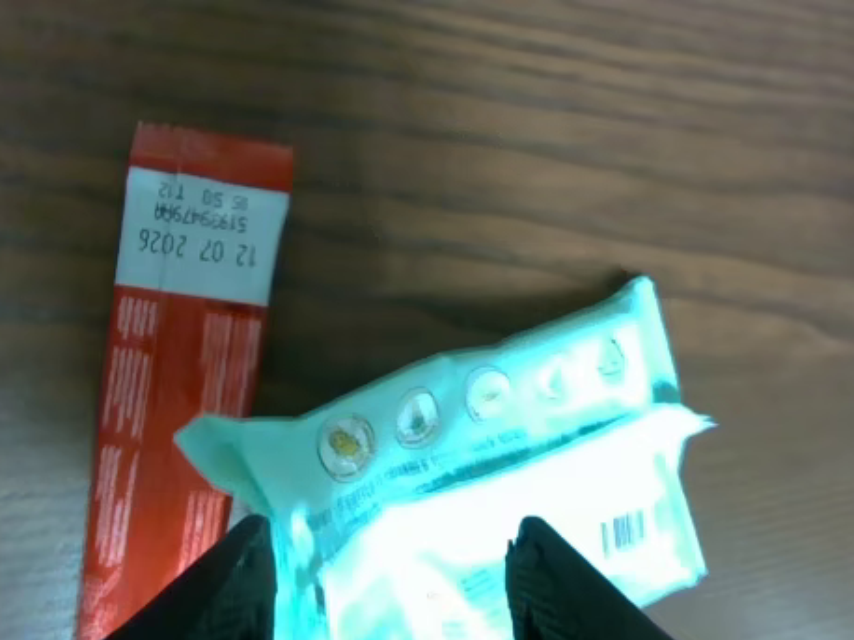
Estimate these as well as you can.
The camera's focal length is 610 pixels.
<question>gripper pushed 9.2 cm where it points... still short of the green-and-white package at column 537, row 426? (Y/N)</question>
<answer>N.</answer>
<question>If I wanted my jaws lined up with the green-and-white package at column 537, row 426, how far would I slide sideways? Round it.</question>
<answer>Right by 4 cm.</answer>
